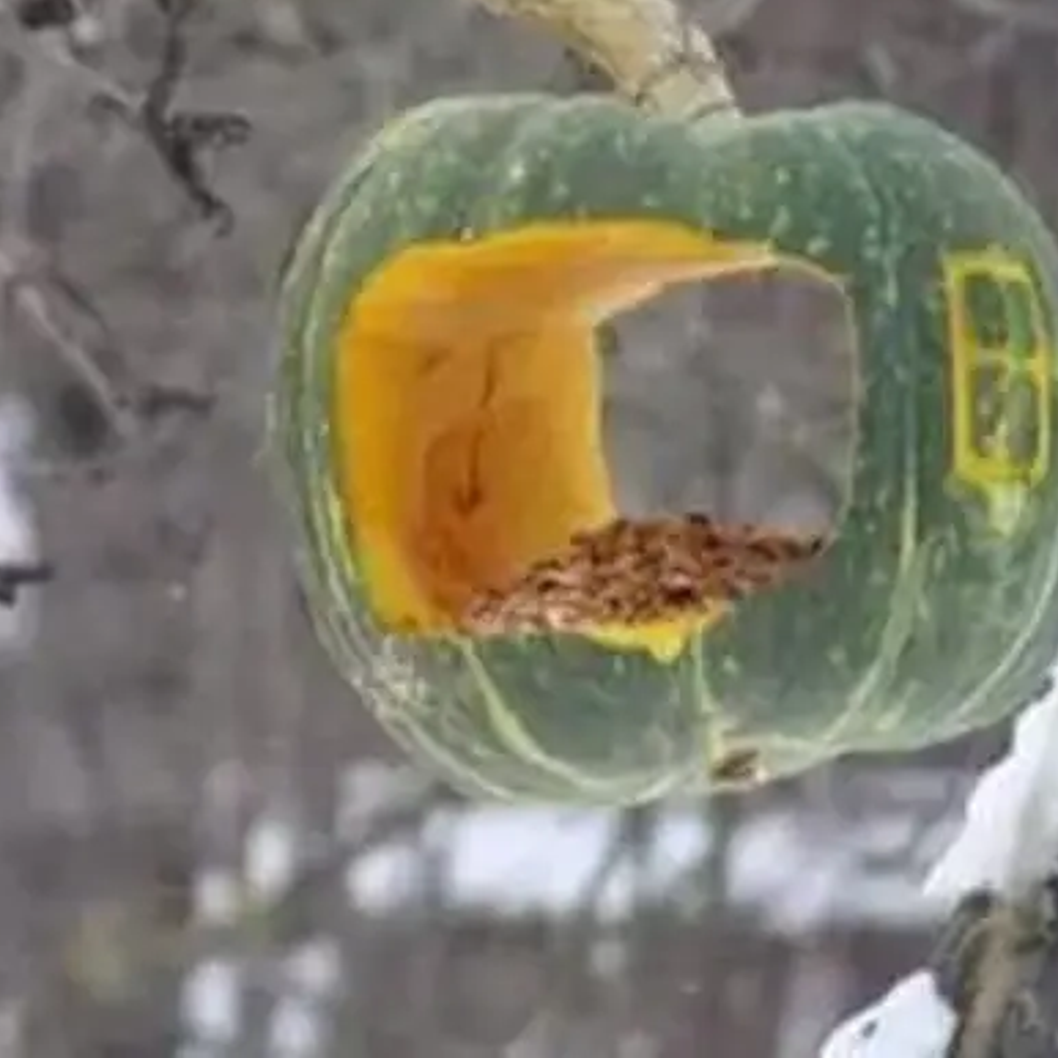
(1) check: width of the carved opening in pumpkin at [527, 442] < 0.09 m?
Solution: No
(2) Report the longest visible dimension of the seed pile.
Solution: Around 0.09 m
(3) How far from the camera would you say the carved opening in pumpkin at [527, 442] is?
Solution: Around 1.46 m
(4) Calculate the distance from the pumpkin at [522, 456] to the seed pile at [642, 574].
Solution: Around 0.07 m
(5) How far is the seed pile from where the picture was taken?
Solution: Around 1.40 m
